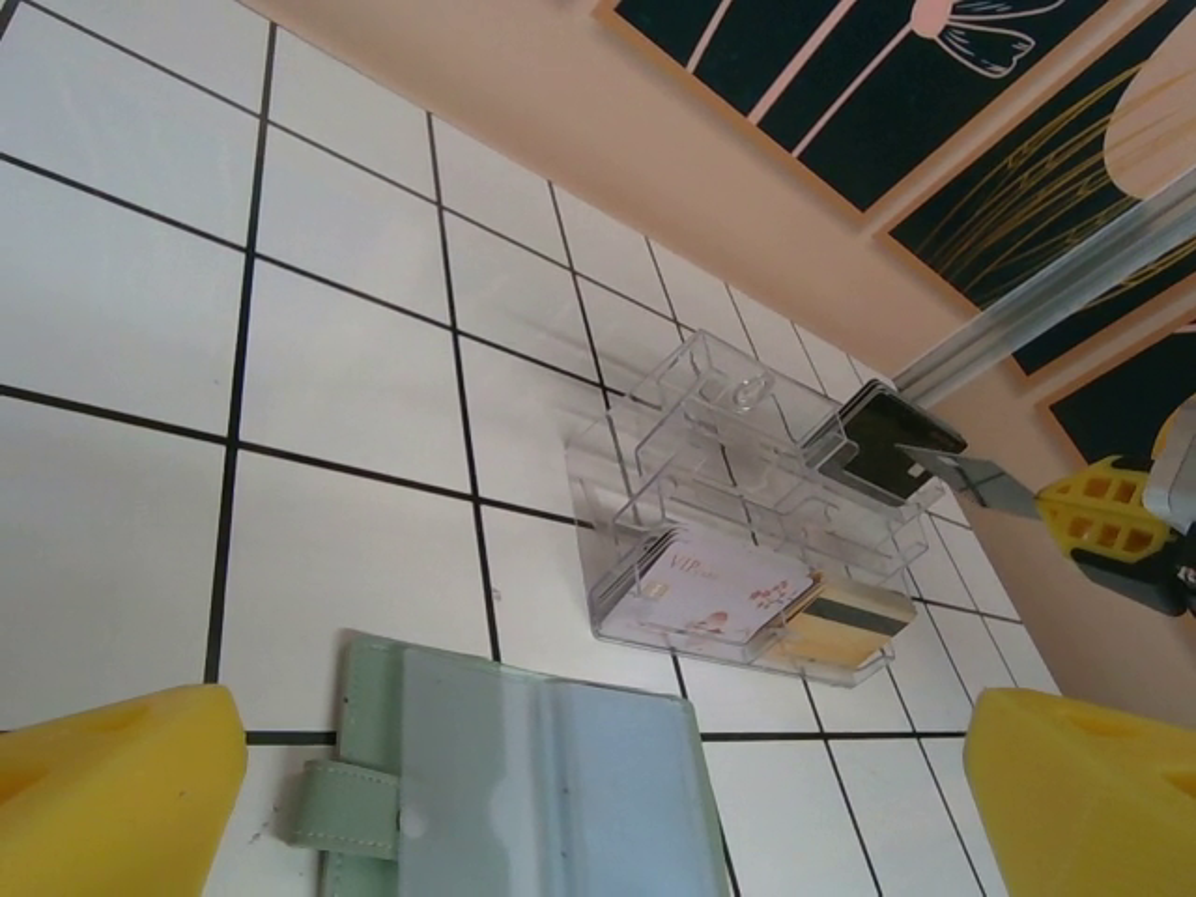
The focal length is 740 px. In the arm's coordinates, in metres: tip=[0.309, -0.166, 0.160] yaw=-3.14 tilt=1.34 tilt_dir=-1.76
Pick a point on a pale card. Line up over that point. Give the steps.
Pale card: pixel (720, 589)
Going straight down, the gripper lands: below the picture
Offset right in the picture ≈ 0.156 m
Offset up in the picture ≈ 0.152 m
Picture right, in the arm's axes = (cos(yaw), sin(yaw)) = (cos(-3.14), sin(-3.14)) = (-1.000, -0.002)
Picture up, in the arm's axes = (-sin(yaw), cos(yaw)) = (0.002, -1.000)
Move = offset right × picture right + offset up × picture up = 0.156 × (-1.000, -0.002) + 0.152 × (0.002, -1.000) = (-0.156, -0.152) m
Goal = tip + move = (0.309, -0.166) + (-0.156, -0.152) = (0.153, -0.318) m
Length of the move = √((-0.156)² + (-0.152)²) = 0.218 m
Already lined up (within 0.02 m)? 0.218 ≥ 0.02, so no
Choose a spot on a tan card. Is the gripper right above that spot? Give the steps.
Tan card: pixel (845, 630)
Going straight down, the gripper lands: below the picture
Offset right in the picture ≈ 0.256 m
Offset up in the picture ≈ 0.174 m
Picture right, in the arm's axes = (cos(yaw), sin(yaw)) = (cos(-3.14), sin(-3.14)) = (-1.000, -0.002)
Picture up, in the arm's axes = (-sin(yaw), cos(yaw)) = (0.002, -1.000)
Move = offset right × picture right + offset up × picture up = 0.256 × (-1.000, -0.002) + 0.174 × (0.002, -1.000) = (-0.256, -0.175) m
Goal = tip + move = (0.309, -0.166) + (-0.256, -0.175) = (0.053, -0.341) m
Length of the move = √((-0.256)² + (-0.175)²) = 0.310 m
Lined up (within 0.02 m)? 0.310 ≥ 0.02, so no
